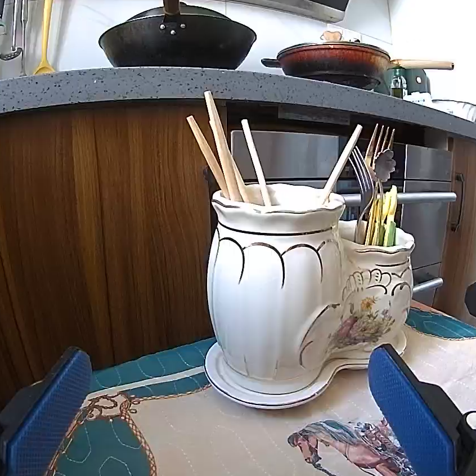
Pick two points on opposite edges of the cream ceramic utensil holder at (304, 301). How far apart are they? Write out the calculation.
True size ≈ 15.0 cm
Edge pixels: (306, 399), (312, 188)
Size in the image = √((312 − 306)² + (399 − 188)²) = 211 px
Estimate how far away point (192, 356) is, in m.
0.302
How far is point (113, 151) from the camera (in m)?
0.422
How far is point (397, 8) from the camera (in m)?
1.089
